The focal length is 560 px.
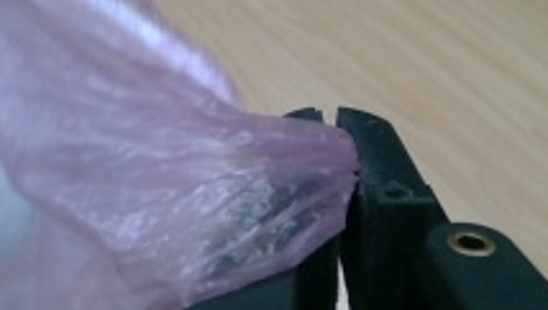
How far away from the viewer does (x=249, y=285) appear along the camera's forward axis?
0.07 m

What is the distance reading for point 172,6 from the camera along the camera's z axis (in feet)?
1.34

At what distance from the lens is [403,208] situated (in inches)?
2.90

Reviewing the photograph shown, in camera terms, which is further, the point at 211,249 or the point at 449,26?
the point at 449,26

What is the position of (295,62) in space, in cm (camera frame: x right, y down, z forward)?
(1.5, -6.4, 37.9)

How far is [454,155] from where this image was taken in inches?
13.22

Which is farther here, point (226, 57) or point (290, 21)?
point (290, 21)

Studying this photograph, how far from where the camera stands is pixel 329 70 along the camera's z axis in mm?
377

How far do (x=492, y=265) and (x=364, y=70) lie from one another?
0.32 meters

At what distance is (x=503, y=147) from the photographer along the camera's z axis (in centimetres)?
34.5

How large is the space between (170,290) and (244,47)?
0.33 meters

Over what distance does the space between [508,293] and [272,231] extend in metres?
0.03

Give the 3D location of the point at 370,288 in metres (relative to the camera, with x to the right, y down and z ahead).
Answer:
(0.013, 0.018, 0.077)

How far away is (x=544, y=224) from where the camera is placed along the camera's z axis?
0.31 m

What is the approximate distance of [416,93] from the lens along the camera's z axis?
0.37 m

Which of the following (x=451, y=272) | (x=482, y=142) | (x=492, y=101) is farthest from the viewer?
(x=492, y=101)

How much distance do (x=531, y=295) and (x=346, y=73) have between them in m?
0.33

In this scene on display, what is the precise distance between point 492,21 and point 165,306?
43.5 cm

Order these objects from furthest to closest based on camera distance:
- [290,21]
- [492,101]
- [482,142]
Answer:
[290,21] > [492,101] > [482,142]

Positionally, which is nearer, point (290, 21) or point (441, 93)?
point (441, 93)

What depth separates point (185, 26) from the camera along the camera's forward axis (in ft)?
1.29

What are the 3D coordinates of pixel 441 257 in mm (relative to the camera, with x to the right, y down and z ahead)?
(20, 12, 68)
